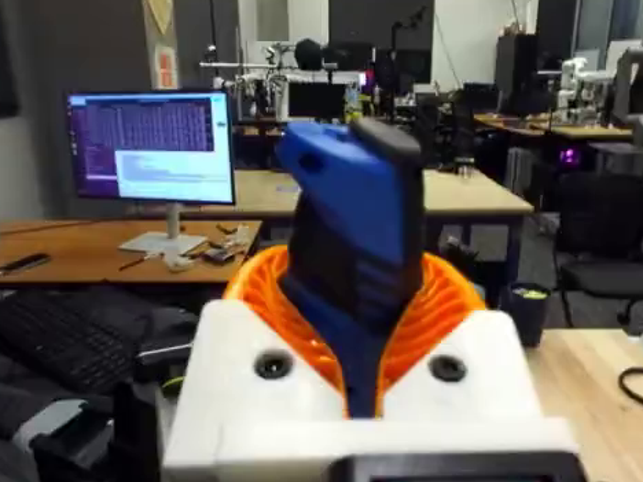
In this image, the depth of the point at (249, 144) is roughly 398 cm.
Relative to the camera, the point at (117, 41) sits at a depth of 314 cm.
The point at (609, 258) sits 258 cm from the camera.
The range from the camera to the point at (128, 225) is 206 cm.
